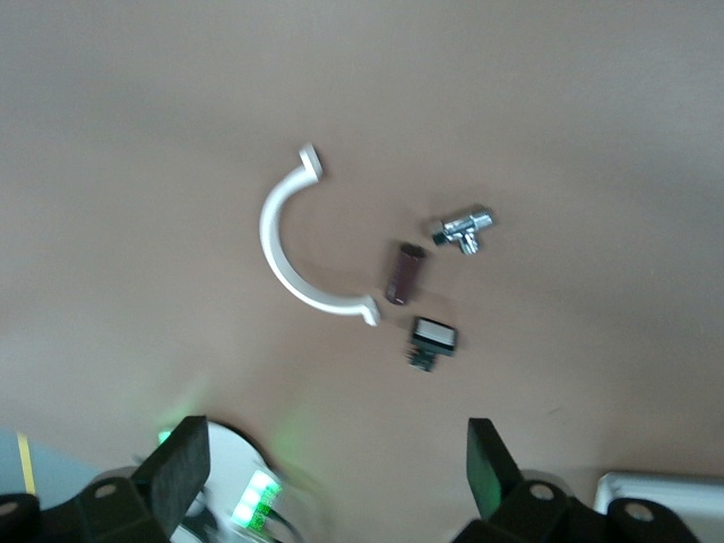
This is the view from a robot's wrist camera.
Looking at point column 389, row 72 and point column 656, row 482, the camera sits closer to point column 389, row 72.
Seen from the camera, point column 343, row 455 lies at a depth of 0.633m.
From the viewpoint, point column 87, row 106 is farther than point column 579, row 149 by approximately 0.079m.
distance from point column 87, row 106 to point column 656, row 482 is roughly 0.777m
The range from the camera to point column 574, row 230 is 0.419m.
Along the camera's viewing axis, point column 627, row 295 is 0.437m out.
